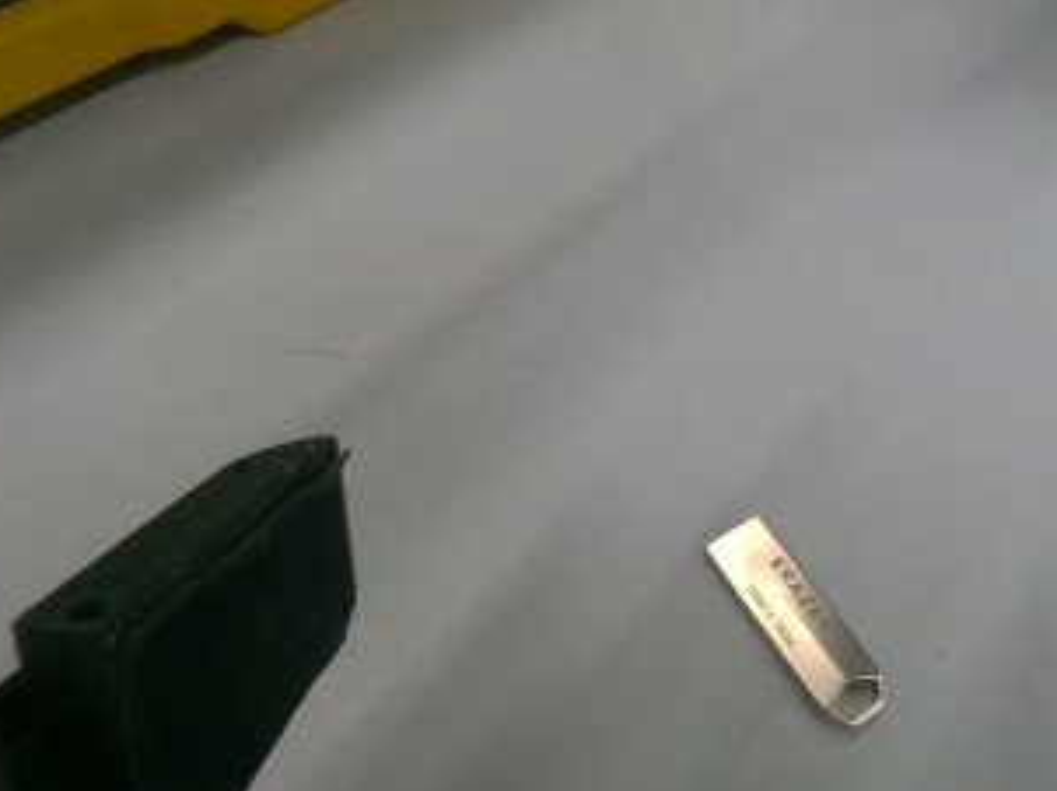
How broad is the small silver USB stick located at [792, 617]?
1.3 cm
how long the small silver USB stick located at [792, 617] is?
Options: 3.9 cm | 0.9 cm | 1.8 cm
3.9 cm
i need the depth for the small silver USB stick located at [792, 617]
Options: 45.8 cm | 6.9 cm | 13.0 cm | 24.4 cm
13.0 cm
